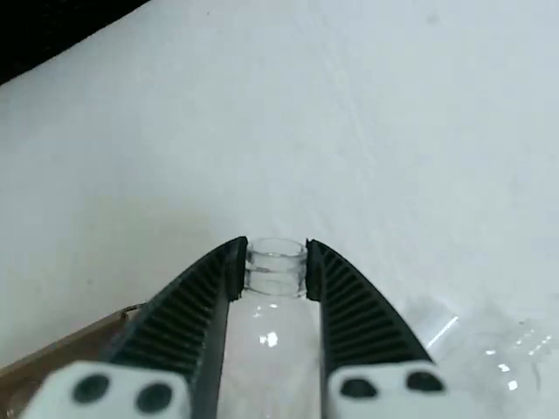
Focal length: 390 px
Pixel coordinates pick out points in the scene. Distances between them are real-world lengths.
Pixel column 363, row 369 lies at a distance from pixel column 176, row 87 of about 277 mm.
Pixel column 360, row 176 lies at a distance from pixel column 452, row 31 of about 114 mm.
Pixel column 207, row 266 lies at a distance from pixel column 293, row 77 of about 200 mm.
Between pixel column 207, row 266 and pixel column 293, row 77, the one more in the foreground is pixel column 207, row 266.
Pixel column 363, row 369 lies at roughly 82 mm from the camera.
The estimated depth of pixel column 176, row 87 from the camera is 305 mm.
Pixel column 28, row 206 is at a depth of 317 mm.
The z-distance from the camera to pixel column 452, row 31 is 262 mm.
